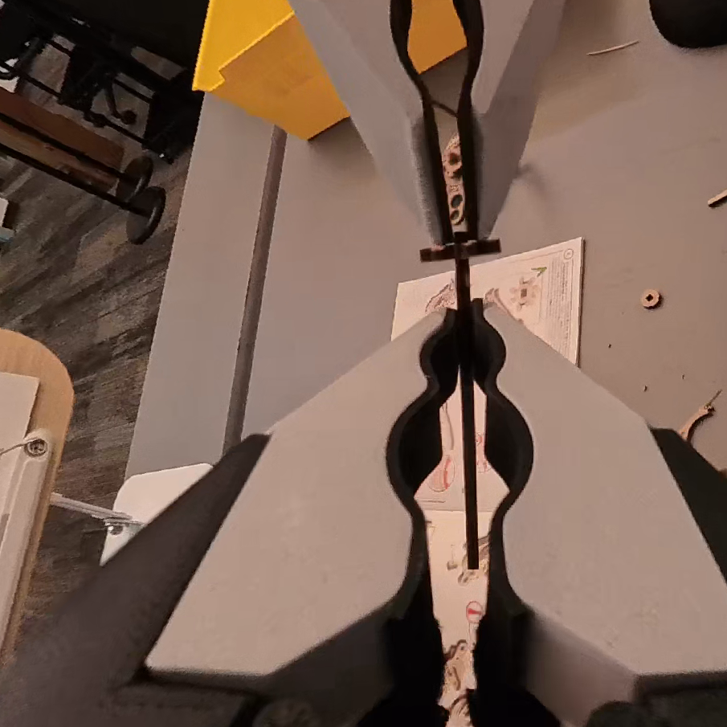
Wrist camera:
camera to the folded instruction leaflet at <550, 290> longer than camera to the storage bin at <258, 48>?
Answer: Nope
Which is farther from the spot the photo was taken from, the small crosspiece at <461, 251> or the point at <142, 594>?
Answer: The small crosspiece at <461, 251>
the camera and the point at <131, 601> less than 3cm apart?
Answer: Nope
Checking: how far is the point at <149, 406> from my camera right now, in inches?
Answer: 26.2in
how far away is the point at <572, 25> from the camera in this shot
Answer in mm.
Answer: 403mm
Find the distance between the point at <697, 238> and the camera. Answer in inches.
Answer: 11.8in
